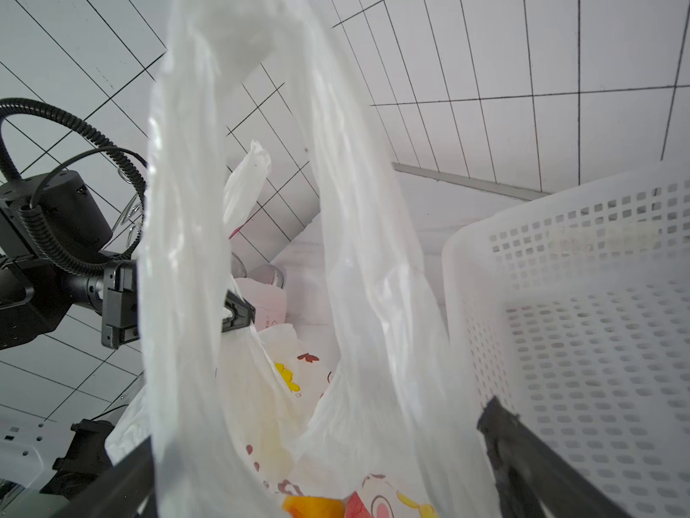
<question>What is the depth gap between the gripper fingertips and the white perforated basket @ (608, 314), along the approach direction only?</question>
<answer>around 19 cm</answer>
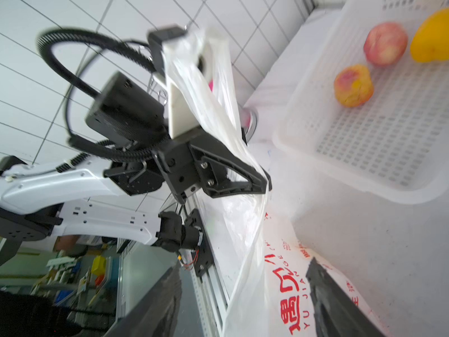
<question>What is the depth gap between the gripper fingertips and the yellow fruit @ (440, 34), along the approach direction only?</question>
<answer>around 29 cm</answer>
